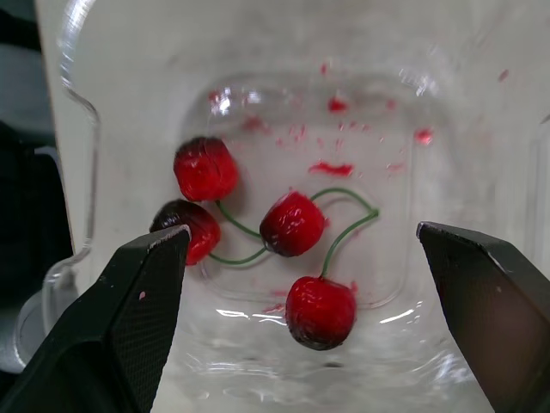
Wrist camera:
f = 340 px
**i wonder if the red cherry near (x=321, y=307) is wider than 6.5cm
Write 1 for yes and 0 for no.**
0

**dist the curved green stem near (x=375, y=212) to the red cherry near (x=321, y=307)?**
They're about 4.8cm apart.

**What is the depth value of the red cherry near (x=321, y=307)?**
13.8cm or so.

